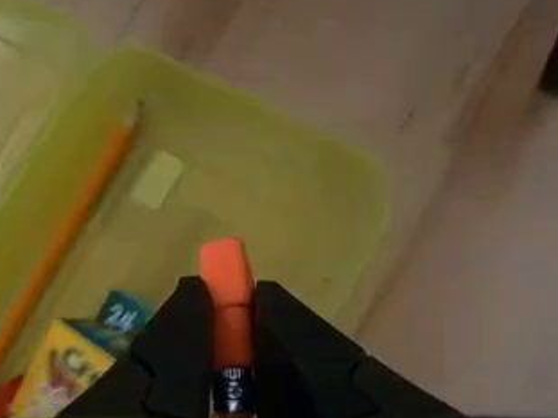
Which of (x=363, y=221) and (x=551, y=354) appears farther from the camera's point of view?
(x=363, y=221)

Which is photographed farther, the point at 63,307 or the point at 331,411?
the point at 63,307

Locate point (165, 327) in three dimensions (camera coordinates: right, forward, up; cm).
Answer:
(-1.6, 8.3, -1.7)

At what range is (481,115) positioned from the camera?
9.35 inches

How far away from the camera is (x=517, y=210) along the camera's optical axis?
8.87 inches

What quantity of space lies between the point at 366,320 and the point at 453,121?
0.084m

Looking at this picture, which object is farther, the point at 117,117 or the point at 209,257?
the point at 117,117

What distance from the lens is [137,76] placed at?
0.811 ft

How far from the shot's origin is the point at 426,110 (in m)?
0.242

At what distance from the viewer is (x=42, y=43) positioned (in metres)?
0.291

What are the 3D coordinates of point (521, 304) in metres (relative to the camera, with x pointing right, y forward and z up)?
(0.082, 0.216, -0.033)

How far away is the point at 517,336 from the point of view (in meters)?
0.213

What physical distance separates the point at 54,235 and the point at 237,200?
87 mm

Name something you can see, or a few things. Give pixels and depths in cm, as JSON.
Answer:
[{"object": "open translucent yellow case", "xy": [49, 228], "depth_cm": 25.7}, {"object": "pencil", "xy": [226, 336], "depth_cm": 9.5}, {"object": "crayon box", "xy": [70, 375], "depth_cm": 20.6}]

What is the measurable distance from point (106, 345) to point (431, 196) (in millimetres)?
135

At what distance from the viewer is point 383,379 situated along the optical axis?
0.072m

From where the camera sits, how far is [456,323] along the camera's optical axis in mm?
218
